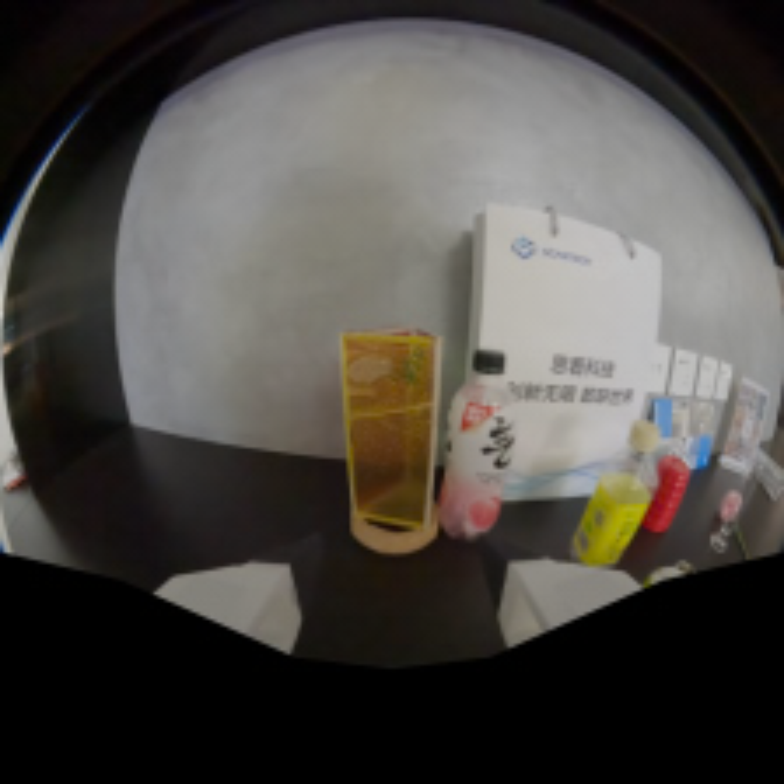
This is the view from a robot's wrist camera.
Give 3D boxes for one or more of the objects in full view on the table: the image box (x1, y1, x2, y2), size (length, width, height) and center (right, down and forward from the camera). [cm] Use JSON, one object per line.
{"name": "round wooden stand", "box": [350, 508, 438, 556], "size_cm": [9.7, 3.4, 2.5], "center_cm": [0.1, 15.8, 30.7]}

